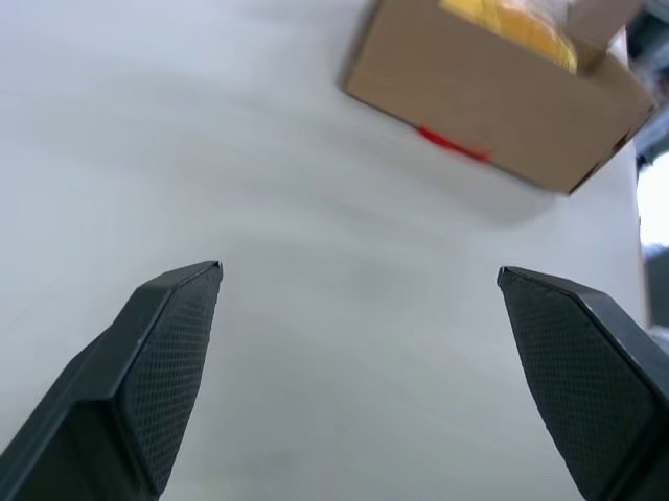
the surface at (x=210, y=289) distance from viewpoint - 0.097 m.
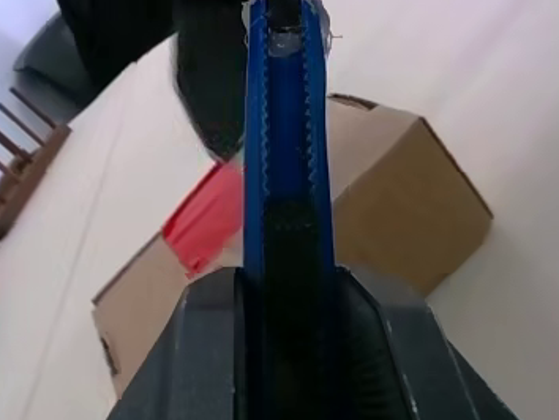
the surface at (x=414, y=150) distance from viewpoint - 0.206 m.
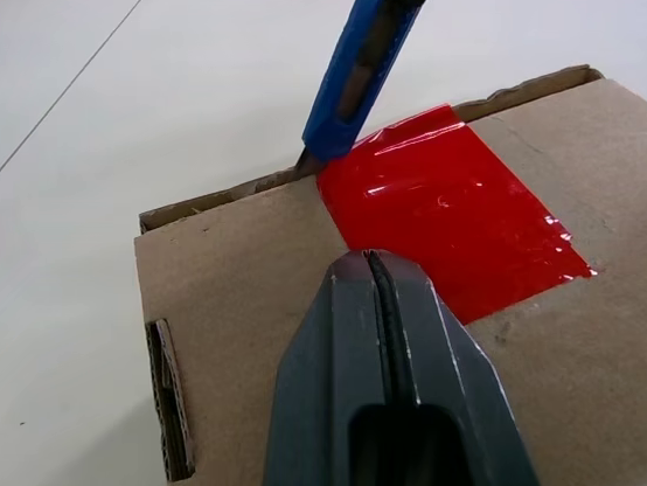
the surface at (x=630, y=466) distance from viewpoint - 0.073 m.
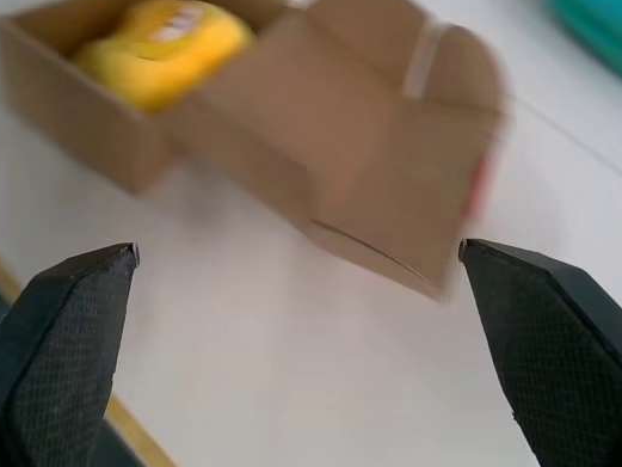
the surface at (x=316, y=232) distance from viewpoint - 0.204 m.
